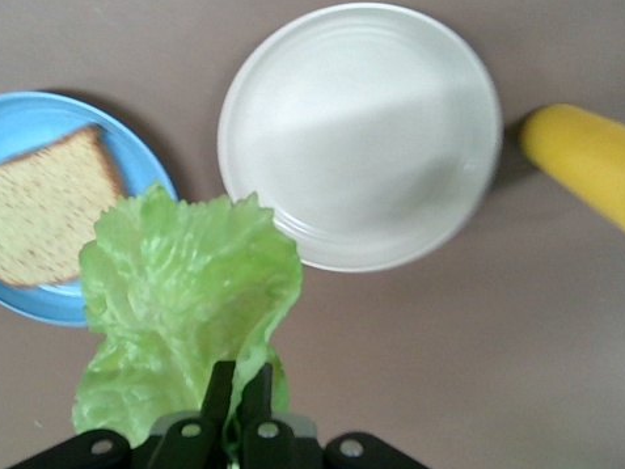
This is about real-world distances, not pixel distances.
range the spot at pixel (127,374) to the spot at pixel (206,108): 257 mm
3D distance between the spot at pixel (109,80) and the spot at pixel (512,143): 308 mm
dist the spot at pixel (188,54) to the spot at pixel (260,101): 62 mm
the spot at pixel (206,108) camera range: 373 mm
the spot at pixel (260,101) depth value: 364 mm
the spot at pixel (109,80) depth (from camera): 361 mm
